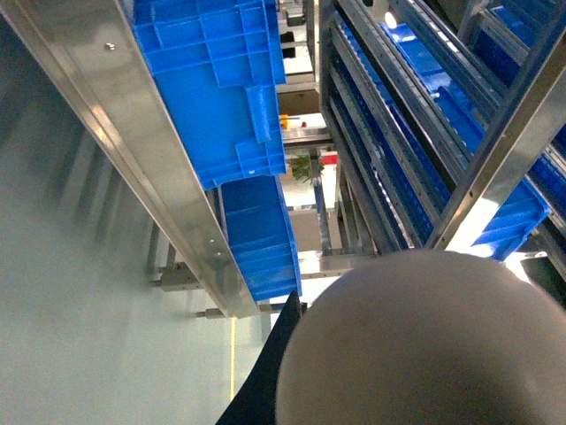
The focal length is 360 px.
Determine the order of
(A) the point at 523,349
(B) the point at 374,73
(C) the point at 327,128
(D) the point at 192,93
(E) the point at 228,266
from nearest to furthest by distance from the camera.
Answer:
(A) the point at 523,349
(D) the point at 192,93
(E) the point at 228,266
(B) the point at 374,73
(C) the point at 327,128

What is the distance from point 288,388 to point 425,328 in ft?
0.113

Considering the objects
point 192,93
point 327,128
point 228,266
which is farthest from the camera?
point 327,128

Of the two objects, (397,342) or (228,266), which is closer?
(397,342)

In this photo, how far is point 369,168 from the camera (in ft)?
4.247

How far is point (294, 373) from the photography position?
8.3cm

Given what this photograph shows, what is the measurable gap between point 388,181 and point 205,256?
0.600 meters

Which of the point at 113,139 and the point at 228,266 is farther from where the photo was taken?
the point at 228,266

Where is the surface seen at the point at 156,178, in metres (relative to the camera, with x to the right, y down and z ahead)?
(-0.193, -0.059, 0.509)

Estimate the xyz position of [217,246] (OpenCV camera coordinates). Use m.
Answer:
(-0.151, 0.056, 0.734)

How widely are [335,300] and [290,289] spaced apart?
986 mm

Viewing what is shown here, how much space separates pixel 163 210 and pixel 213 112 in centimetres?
18.8

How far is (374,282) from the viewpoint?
87 mm

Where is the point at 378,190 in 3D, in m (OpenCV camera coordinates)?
(0.308, -0.100, 1.243)

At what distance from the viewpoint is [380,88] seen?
3.414ft

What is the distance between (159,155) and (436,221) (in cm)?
62.7

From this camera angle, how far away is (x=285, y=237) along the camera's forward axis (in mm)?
856

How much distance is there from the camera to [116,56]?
0.359 meters

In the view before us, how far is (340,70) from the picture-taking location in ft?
4.460

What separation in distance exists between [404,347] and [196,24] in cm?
42.3

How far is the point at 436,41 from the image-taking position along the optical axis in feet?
2.412

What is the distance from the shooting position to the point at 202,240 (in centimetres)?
68.7

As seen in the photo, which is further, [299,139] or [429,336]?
[299,139]
